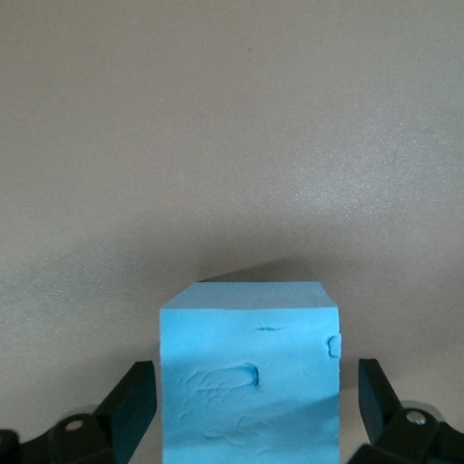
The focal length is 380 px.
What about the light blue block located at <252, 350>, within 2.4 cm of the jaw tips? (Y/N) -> N
